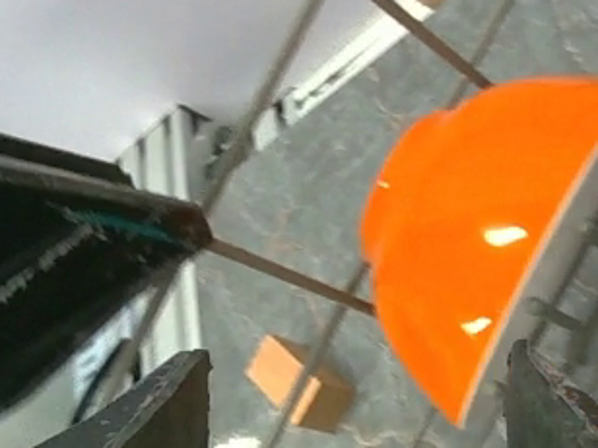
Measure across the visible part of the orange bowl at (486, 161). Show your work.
Physical size ≈ 8.9 cm
Edges: (392, 348), (536, 78)
Apparent size = √((536 - 392)² + (348 - 78)²) = 306 px
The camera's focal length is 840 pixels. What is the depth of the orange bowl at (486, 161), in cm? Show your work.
Depth = focal length · physical size / apparent size = 840 · 8.9 / 306 = 24.4 cm
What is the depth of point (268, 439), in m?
0.425
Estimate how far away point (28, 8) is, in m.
0.506
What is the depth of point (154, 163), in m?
0.595
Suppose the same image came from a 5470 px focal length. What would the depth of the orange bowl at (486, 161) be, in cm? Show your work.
Depth = focal length · physical size / apparent size = 5470 · 8.9 / 306 = 159.1 cm
